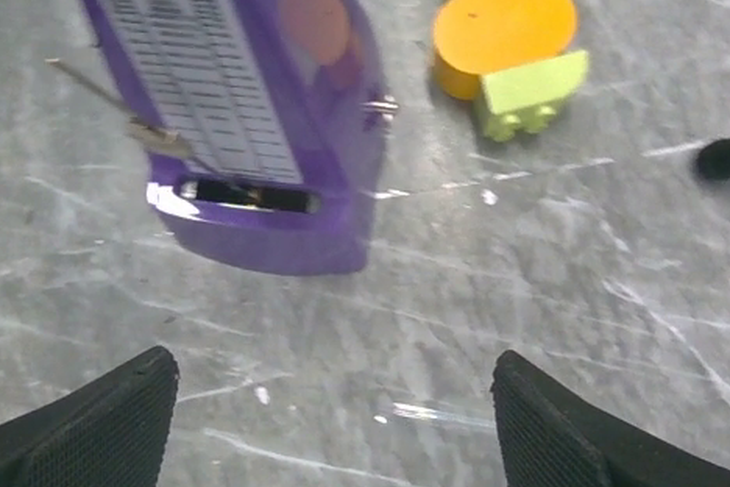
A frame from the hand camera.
Q1. If the camera fired its flash, would the purple wedge metronome catch more of that light than the orange-and-yellow-green block seen at 506,22?
A1. Yes.

Q2. Which side of the purple wedge metronome, right or left from the camera's view, is nearer to the orange-and-yellow-green block seen at 506,22 for a hand to reach in?
A2. Right.

Q3. Turn the picture upside down. Is the purple wedge metronome now to the right or left of the orange-and-yellow-green block seen at 506,22?
A3. Right.

